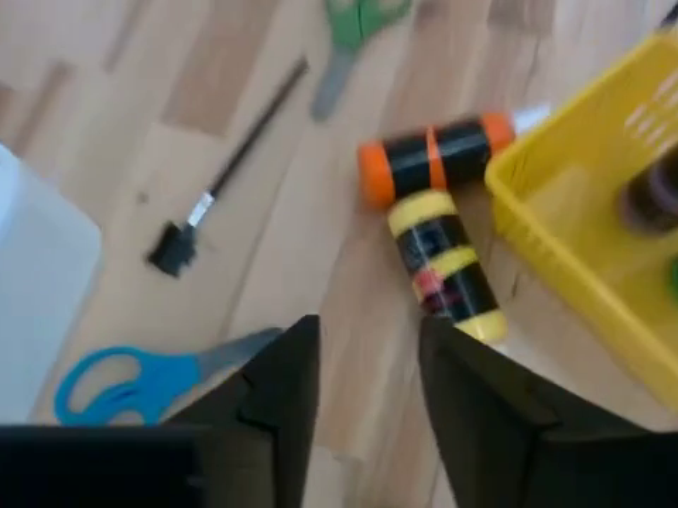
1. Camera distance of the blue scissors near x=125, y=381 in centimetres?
~23.9 centimeters.
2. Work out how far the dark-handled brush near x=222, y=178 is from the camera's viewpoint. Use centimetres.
~26.4 centimeters.
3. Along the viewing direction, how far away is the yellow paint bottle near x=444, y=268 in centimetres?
~21.2 centimeters.
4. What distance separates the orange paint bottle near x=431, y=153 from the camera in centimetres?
~22.7 centimeters.
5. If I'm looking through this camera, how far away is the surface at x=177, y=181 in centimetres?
~26.9 centimeters.
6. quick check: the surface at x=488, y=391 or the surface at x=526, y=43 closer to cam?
The surface at x=488, y=391.
